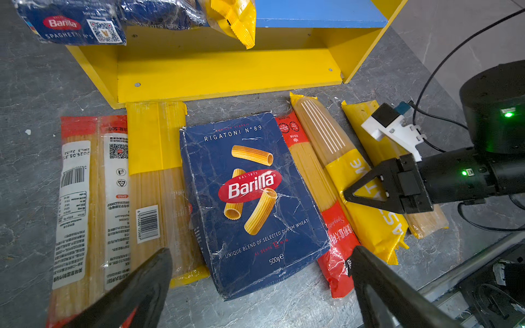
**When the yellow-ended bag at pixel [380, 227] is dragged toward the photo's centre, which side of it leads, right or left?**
left

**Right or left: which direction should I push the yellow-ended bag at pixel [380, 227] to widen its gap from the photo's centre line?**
right

